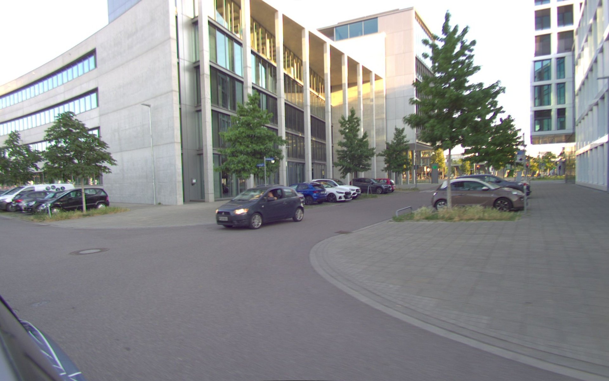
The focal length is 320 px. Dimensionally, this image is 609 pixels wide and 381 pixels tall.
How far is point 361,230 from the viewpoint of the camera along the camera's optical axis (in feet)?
36.2

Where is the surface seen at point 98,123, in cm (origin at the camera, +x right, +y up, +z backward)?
(-1844, 588, -2905)

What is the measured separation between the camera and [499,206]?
1300 centimetres

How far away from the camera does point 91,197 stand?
20394 mm

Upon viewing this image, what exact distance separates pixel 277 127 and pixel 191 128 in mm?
8791

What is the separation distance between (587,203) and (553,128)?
37958 millimetres

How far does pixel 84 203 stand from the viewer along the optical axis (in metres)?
18.4

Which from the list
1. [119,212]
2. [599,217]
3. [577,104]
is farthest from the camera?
[577,104]

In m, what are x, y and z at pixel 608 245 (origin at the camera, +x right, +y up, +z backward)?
(5.87, -1.04, -6.02)

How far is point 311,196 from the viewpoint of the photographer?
21111 millimetres

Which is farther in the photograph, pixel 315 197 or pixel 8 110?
pixel 8 110

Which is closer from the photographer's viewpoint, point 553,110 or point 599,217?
point 599,217

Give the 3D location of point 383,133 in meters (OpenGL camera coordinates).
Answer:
(13.89, 9.00, -52.83)

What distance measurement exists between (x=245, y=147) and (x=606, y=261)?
14.8m

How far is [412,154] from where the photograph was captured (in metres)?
65.7

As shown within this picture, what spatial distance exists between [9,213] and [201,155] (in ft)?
46.0

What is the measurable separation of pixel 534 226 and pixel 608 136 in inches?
795

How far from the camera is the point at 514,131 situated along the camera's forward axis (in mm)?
20522

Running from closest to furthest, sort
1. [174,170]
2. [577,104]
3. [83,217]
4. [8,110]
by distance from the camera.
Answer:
[83,217], [174,170], [577,104], [8,110]

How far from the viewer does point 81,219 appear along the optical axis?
1674 centimetres

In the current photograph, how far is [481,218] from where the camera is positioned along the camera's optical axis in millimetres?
10739

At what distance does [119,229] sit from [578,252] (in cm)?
1408
